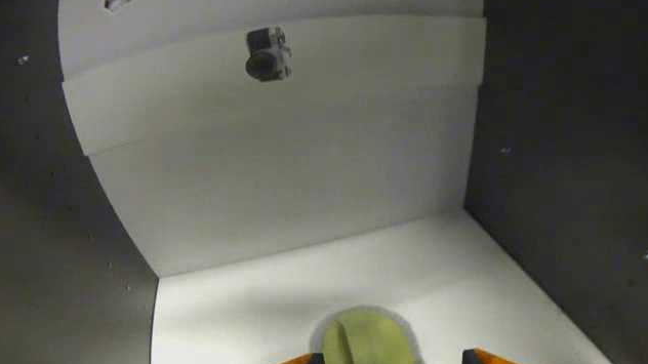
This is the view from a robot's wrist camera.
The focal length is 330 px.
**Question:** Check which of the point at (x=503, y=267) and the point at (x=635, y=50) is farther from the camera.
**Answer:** The point at (x=503, y=267)

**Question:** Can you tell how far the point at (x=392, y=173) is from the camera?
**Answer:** 0.312 m

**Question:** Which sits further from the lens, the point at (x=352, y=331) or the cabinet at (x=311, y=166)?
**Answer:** The cabinet at (x=311, y=166)

